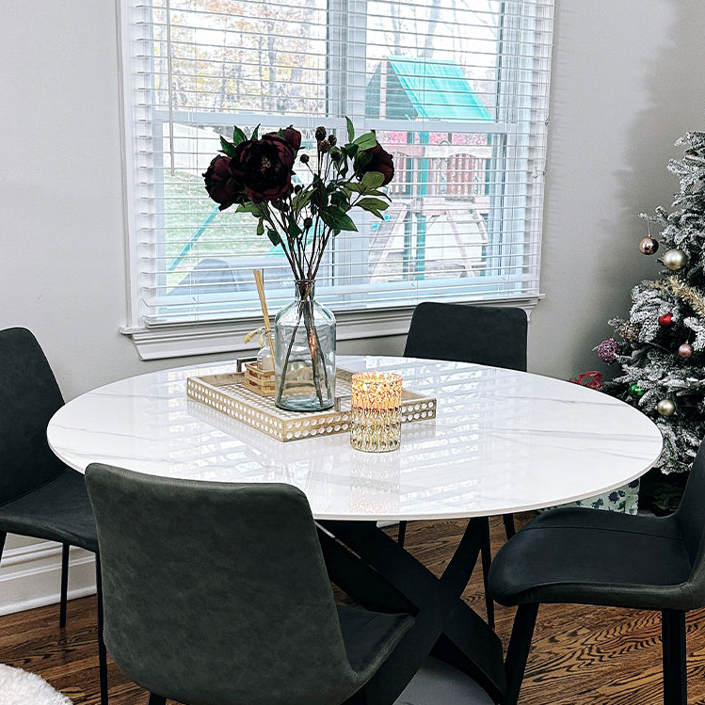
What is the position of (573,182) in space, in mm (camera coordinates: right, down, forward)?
(855, -658, 3724)

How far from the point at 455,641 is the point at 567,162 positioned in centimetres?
222

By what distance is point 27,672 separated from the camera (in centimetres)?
218

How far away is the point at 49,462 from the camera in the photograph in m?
2.43

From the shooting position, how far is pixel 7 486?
2.28 meters

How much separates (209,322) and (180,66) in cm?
76

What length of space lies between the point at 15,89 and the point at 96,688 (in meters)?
1.58

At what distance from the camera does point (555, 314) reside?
3794 millimetres

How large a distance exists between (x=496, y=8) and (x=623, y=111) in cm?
70

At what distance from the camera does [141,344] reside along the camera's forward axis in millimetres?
2868

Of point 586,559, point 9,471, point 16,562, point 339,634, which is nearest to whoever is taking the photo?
point 339,634

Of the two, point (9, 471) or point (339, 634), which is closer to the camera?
point (339, 634)

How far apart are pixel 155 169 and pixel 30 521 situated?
118cm

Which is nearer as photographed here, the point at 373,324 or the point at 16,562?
the point at 16,562

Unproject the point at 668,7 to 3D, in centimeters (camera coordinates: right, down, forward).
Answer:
(124, -136, 383)

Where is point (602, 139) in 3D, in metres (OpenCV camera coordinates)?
(0.98, -0.83, 3.76)

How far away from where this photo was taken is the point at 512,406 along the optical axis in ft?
7.17

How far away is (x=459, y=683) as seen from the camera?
89.8 inches

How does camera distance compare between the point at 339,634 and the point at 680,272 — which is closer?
the point at 339,634

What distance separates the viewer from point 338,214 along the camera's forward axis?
1888mm

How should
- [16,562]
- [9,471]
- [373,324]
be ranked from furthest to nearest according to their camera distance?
1. [373,324]
2. [16,562]
3. [9,471]

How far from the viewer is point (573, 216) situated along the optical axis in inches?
148

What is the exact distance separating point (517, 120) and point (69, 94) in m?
1.68
